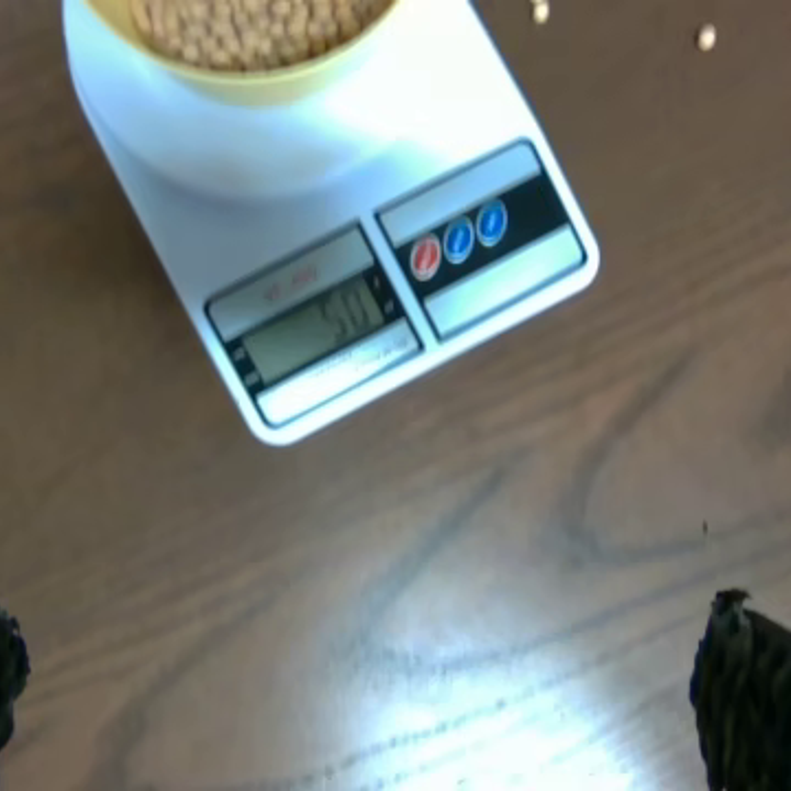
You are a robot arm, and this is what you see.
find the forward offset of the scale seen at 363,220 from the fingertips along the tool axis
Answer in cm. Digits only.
20.1

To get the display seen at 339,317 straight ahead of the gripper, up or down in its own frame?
down

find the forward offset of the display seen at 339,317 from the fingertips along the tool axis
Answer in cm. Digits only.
18.6

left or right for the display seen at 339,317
left

